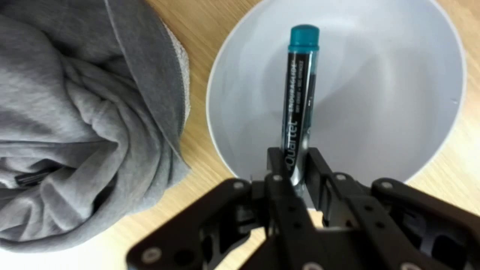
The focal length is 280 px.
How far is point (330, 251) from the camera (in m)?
0.09
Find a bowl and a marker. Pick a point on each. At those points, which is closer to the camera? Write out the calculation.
Bowl: at (371, 104), depth ≈ 24.1 cm
Marker: at (299, 103), depth ≈ 14.5 cm
Comparison: 14.5 < 24.1
Closer to the camera: marker
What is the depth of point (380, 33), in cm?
21.2
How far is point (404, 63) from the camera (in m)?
0.21
